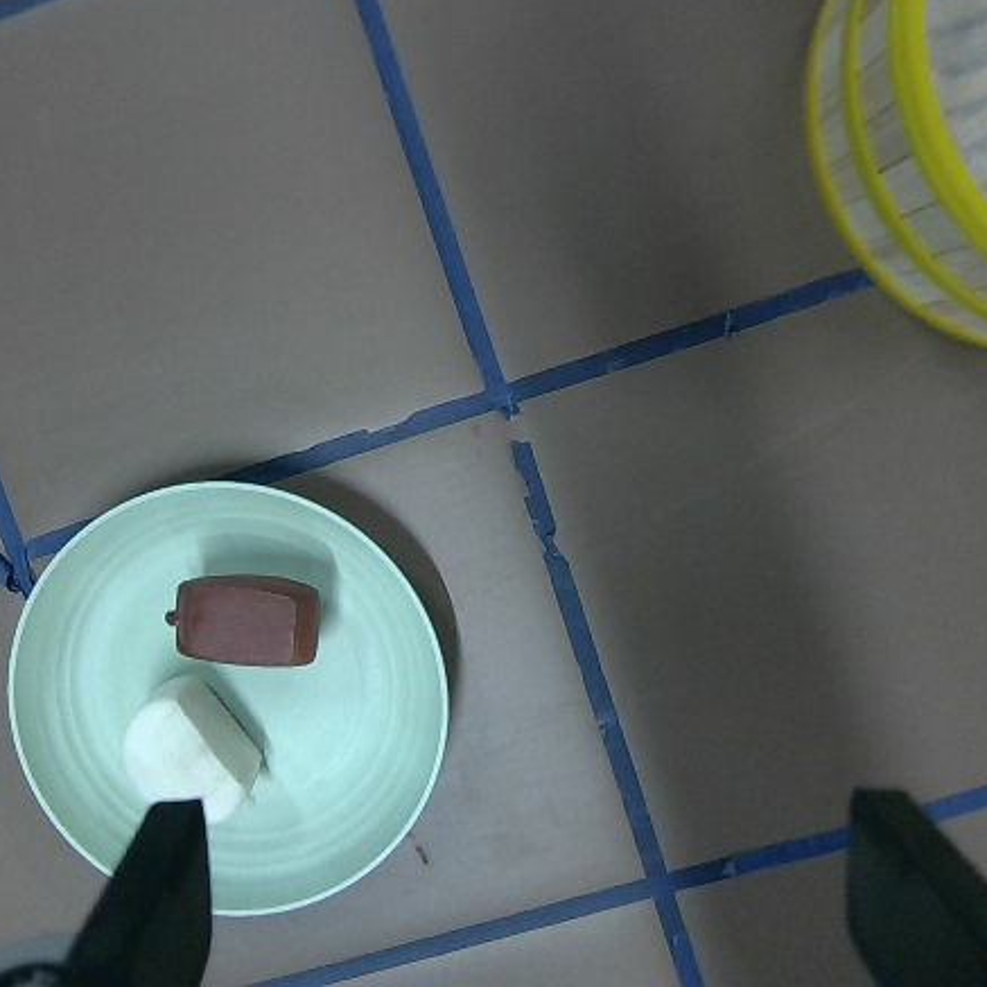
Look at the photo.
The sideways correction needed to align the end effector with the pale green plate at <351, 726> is 5.6 cm left.
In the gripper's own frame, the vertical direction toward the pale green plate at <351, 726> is down.
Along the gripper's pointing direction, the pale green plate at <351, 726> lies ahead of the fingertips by 31.1 cm.
